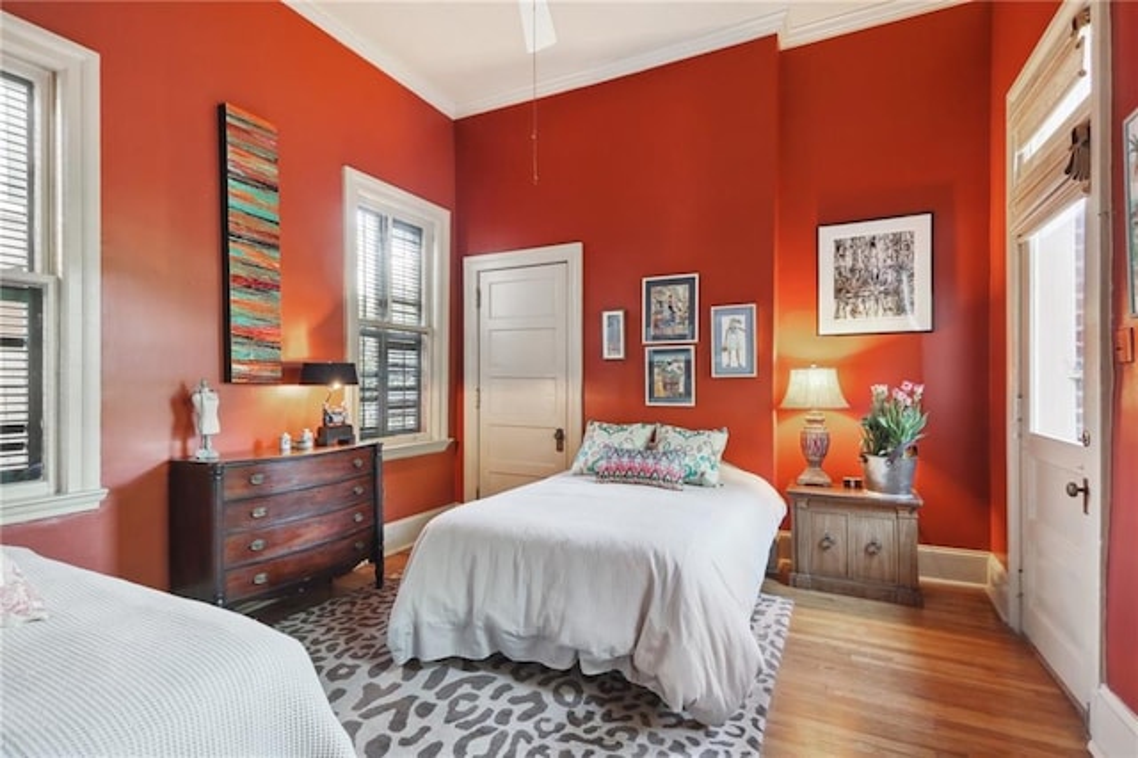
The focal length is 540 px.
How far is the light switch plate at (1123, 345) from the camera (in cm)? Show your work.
Edges: (1124, 327), (1124, 364)
Physical size ≈ 11.9 cm
Apparent size = 364 − 327 = 37 px
Distance = focal length × physical size / apparent size = 540 × 11.9 / 37 = 173.7 cm
